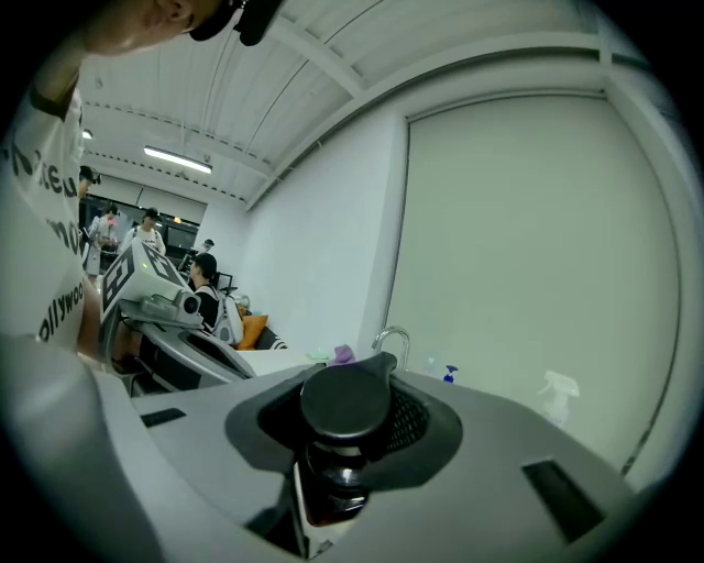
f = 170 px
The surface at (491, 224) lies at roughly 58 centimetres from the camera.
The segment joining the surface at (491, 224) and the surface at (219, 251) has a length of 438 centimetres.
Judging by eye, the surface at (399, 132) is 91 centimetres from the camera.
Depth comparison of the surface at (448, 349) and the surface at (369, 338): the farther is the surface at (369, 338).
Looking through the camera, the surface at (282, 242) is about 164 centimetres away.
